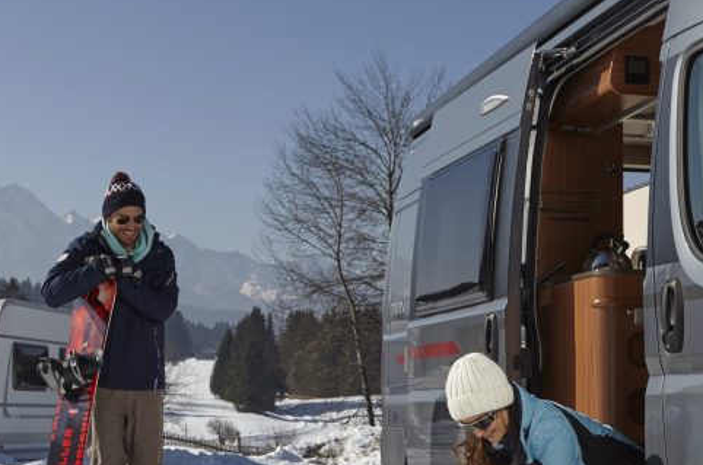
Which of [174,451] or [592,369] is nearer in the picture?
[592,369]

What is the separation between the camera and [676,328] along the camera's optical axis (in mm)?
3816

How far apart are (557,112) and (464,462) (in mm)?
2086

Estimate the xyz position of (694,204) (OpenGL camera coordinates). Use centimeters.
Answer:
(111, 9, -387)

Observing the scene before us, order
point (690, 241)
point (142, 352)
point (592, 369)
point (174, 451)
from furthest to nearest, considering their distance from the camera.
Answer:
point (174, 451) > point (142, 352) > point (592, 369) > point (690, 241)

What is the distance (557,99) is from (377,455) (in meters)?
16.8

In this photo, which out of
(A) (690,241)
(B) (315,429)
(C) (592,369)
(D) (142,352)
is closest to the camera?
(A) (690,241)

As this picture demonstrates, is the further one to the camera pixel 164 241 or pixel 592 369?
pixel 164 241

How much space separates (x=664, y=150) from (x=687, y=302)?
0.60m

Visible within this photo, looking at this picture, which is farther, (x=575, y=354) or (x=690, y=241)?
(x=575, y=354)

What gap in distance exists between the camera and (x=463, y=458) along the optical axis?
4562 mm

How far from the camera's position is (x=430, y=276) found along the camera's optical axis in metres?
6.27

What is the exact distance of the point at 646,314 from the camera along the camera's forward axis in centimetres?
403

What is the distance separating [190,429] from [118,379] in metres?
53.2

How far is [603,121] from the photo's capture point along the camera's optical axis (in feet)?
19.6

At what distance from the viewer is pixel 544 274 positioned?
583 cm

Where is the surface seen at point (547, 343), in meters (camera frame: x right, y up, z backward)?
(0.92, -0.52, -5.55)

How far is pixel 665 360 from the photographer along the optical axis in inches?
153

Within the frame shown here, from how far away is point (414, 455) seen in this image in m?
6.10

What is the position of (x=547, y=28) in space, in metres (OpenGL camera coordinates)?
(0.86, 0.89, -5.28)

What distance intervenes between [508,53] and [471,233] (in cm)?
89

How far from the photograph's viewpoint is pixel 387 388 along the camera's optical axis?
680cm

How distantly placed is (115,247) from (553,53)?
2401 mm
